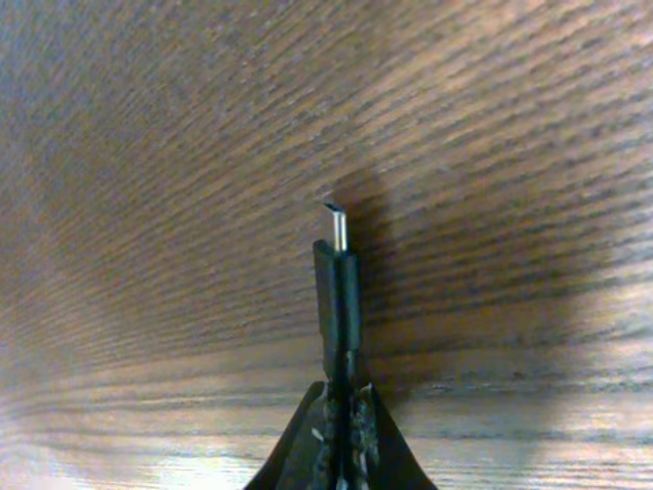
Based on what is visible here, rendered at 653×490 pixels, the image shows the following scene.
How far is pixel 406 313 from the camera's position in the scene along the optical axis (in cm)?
8.5

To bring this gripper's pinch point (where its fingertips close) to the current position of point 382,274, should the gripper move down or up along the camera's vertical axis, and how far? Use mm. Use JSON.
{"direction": "up", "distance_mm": 29}

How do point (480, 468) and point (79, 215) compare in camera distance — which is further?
point (79, 215)

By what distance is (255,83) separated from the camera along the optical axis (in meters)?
0.083

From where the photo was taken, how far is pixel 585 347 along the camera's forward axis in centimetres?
7.0

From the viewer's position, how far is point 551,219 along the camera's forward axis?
0.066 meters

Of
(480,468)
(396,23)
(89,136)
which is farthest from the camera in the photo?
(89,136)

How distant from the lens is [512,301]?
0.074 metres

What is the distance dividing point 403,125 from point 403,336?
0.041m

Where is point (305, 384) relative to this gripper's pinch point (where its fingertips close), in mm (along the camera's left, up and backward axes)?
(10, 0, -14)

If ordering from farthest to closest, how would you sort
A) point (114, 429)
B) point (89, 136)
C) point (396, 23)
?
1. point (114, 429)
2. point (89, 136)
3. point (396, 23)

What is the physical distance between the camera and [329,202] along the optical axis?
8.4cm

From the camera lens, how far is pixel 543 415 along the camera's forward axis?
79mm

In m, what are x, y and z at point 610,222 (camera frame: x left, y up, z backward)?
(-0.041, 0.003, -0.062)

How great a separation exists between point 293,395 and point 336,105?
0.239 feet

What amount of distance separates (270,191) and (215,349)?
0.173 feet

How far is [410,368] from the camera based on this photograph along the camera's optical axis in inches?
3.54

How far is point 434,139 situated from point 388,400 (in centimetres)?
5.8

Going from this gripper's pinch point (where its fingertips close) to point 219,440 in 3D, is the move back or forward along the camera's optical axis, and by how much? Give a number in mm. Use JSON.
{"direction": "forward", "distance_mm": 45}

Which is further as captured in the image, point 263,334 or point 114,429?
point 114,429

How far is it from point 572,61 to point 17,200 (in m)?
0.158

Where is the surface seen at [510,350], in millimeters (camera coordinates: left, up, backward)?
(-33, -19, -77)

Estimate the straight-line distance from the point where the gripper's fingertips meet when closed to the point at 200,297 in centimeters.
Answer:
4.8

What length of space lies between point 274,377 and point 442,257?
2.33 inches

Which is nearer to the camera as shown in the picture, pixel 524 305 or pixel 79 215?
pixel 524 305

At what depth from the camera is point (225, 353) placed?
12.0 cm

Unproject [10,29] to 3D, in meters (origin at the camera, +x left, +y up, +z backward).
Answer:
(0.078, 0.054, -0.113)
